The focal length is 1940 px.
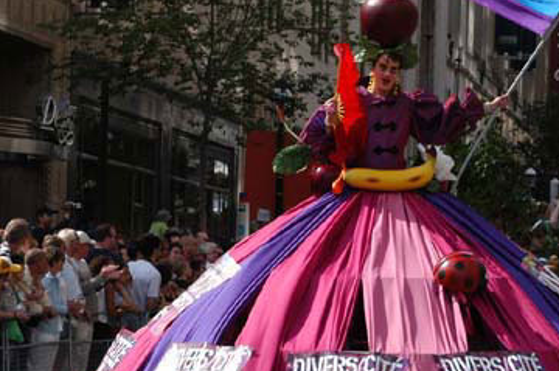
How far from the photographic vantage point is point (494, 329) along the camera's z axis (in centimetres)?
1055

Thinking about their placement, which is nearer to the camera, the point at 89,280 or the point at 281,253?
the point at 281,253

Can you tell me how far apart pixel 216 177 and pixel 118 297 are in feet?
72.7

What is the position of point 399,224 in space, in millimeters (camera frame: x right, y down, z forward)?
(687, 221, 11064)

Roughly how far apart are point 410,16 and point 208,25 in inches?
747

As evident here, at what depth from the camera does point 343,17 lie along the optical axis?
30.0 metres

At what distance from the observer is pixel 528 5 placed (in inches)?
486

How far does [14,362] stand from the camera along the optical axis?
55.8ft

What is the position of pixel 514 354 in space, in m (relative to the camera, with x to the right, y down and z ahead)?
(1.27, 0.91, 10.38)

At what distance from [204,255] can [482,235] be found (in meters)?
13.7

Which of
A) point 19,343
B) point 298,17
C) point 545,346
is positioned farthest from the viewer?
point 298,17

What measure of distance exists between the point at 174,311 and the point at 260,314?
933 millimetres

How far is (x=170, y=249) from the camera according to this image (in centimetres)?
2355

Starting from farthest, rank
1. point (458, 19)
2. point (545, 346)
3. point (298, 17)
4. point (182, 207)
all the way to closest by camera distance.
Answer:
point (458, 19)
point (182, 207)
point (298, 17)
point (545, 346)

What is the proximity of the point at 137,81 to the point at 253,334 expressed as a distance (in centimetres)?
2023

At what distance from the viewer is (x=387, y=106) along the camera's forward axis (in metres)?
11.4

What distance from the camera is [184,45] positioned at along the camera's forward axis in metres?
30.1

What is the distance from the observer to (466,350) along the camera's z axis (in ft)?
33.9

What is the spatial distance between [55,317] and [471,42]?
6125cm

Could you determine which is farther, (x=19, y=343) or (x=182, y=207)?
(x=182, y=207)

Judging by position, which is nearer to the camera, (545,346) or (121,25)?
(545,346)

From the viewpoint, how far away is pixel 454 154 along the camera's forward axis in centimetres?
2854

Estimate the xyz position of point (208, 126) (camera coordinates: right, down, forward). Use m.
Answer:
(-1.12, -0.94, 31.04)
